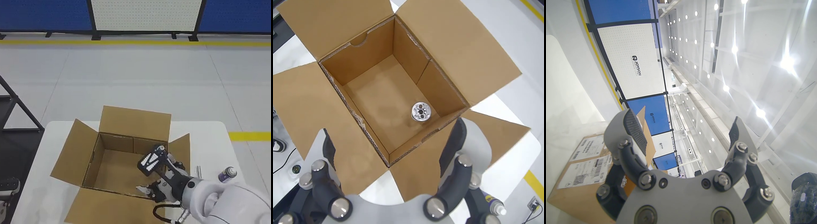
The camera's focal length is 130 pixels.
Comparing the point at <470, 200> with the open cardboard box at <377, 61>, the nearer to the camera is the point at <470, 200>.
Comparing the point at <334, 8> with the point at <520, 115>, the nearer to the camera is the point at <334, 8>.
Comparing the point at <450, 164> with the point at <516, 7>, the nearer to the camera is the point at <450, 164>.
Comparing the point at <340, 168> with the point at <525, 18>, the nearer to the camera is the point at <340, 168>.
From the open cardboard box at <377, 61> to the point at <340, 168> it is 35.9 cm.
